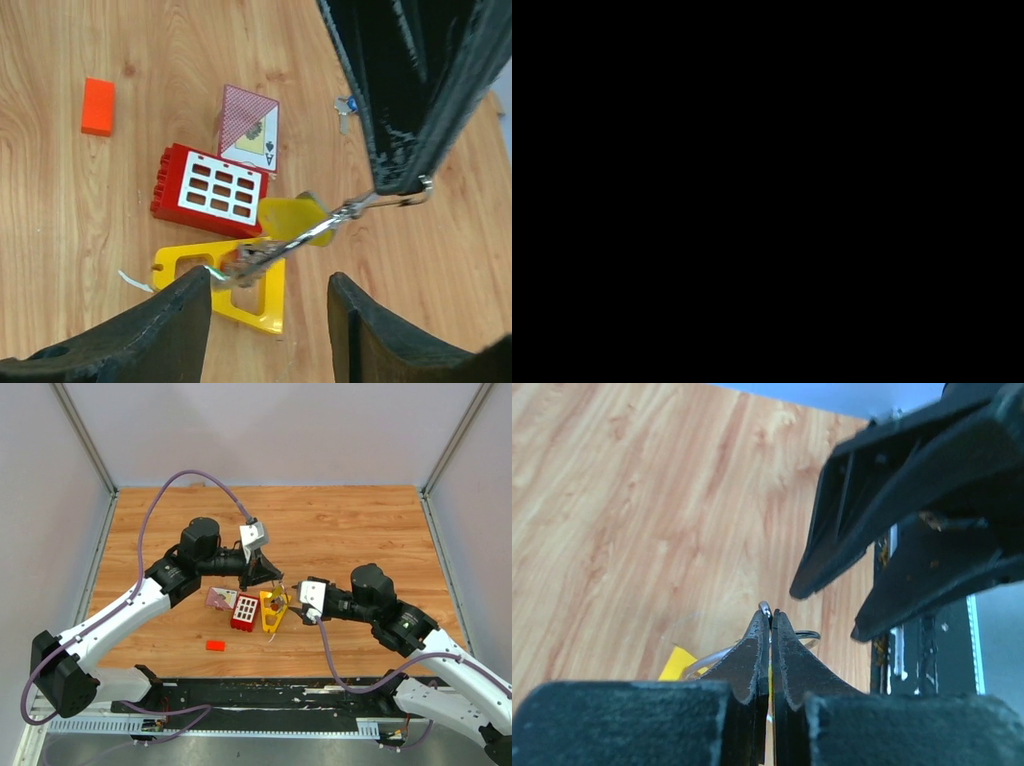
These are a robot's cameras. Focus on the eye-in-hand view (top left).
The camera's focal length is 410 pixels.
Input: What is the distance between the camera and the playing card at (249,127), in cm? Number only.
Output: 42.6
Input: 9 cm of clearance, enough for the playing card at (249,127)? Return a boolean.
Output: True
